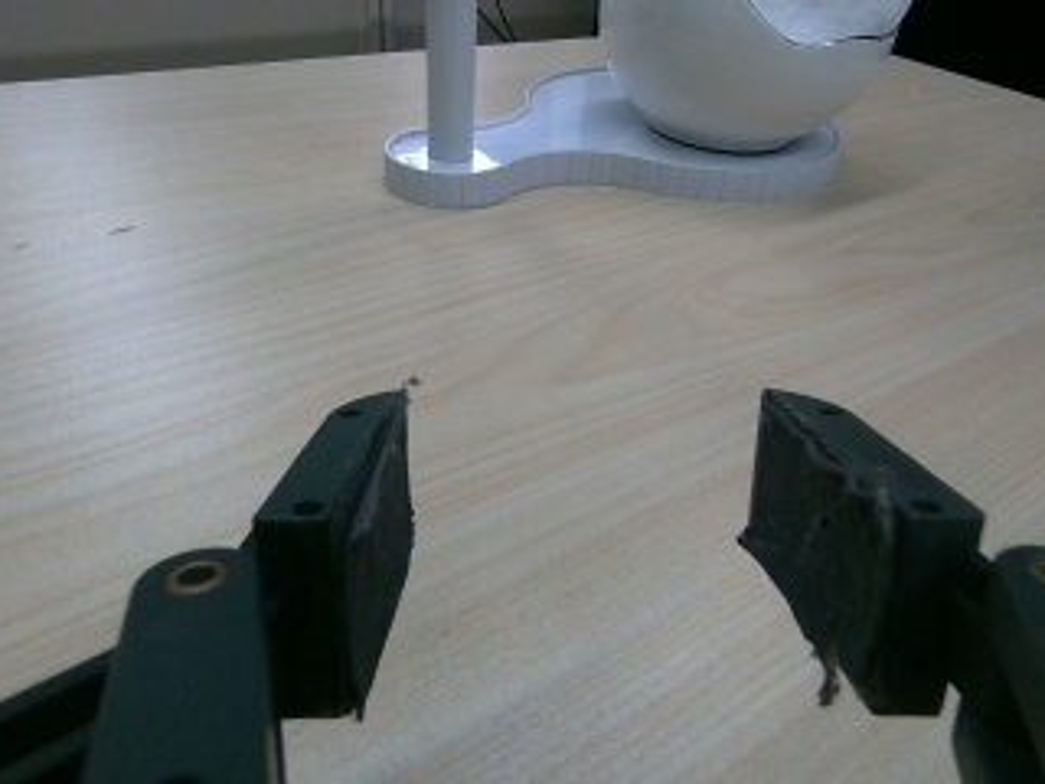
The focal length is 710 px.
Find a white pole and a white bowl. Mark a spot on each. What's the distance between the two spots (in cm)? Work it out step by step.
White pole: pixel (442, 40), depth ~ 27.6 cm
White bowl: pixel (736, 89), depth ~ 30.0 cm
Difference across the image ~ 12.2 cm
Depth difference = 30.0 - 27.6 = 2.4 cm
Distance = sqrt(difference across the image**2 + depth difference**2) = sqrt(12.2**2 + 2.4**2) = 12.4 cm
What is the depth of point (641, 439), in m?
0.196
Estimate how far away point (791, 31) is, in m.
0.302
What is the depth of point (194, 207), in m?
0.281
